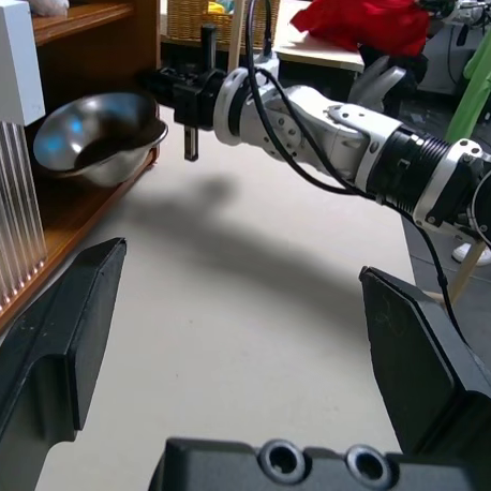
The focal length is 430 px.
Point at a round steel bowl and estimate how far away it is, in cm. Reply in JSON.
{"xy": [97, 139], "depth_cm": 40.3}
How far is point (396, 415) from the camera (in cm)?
8.7
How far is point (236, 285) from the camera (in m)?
0.34
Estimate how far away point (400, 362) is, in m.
0.09
